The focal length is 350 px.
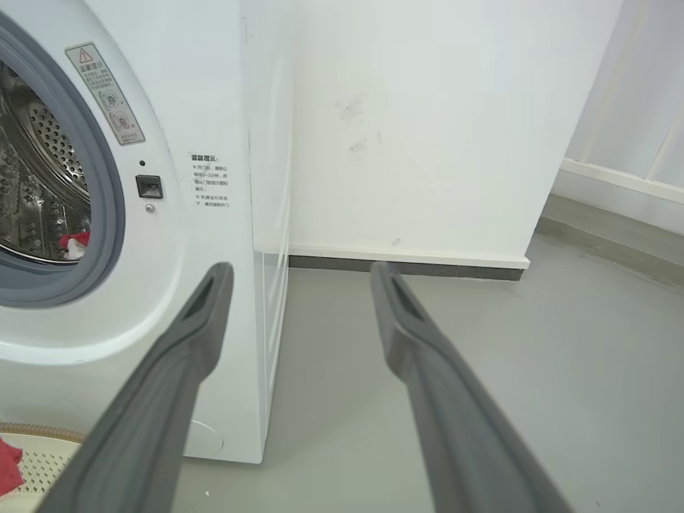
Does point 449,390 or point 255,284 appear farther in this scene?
point 255,284

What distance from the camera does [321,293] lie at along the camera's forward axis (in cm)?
96.9

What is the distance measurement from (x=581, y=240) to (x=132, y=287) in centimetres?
143.1

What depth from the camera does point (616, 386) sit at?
0.799 m

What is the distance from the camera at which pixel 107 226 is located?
0.326m

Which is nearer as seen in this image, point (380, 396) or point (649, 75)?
point (380, 396)

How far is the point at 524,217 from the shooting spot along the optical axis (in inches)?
38.70

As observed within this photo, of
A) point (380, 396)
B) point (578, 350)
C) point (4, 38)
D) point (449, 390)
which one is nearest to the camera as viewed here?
point (449, 390)

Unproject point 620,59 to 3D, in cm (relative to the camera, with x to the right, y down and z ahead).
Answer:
(91.4, -64.9, 122.0)

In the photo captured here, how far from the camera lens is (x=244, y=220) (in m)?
0.310

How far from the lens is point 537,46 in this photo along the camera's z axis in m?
0.765

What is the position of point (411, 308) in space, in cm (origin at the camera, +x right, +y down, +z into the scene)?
(1.8, 1.3, 9.5)

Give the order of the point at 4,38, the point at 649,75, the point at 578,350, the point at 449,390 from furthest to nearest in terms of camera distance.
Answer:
the point at 649,75 → the point at 578,350 → the point at 4,38 → the point at 449,390

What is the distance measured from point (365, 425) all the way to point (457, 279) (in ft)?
1.878

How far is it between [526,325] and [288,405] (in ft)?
2.093

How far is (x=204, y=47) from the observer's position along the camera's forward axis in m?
0.235

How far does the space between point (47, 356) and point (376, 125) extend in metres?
0.781

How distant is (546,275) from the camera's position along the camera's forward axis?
114.3cm

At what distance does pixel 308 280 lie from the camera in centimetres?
101.5

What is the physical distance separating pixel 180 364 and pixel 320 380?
2.282ft

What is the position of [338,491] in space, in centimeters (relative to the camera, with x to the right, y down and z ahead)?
(-0.5, 36.9, 55.0)

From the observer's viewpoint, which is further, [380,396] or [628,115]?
[628,115]

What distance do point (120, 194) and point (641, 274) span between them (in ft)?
4.741
